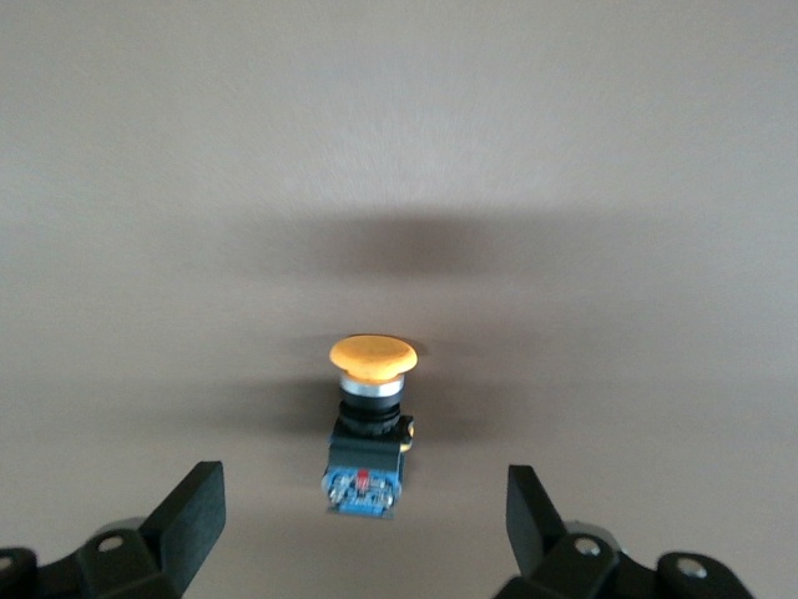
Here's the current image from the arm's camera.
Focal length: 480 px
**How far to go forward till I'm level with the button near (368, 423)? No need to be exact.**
5 cm

